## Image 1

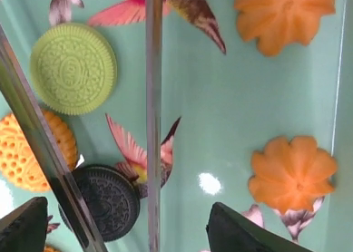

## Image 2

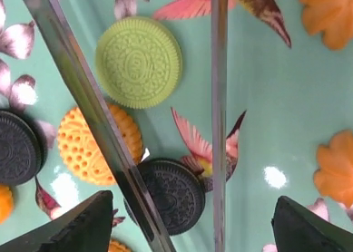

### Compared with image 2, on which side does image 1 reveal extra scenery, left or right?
Right

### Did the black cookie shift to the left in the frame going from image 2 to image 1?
Yes

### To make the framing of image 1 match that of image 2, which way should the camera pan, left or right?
Left

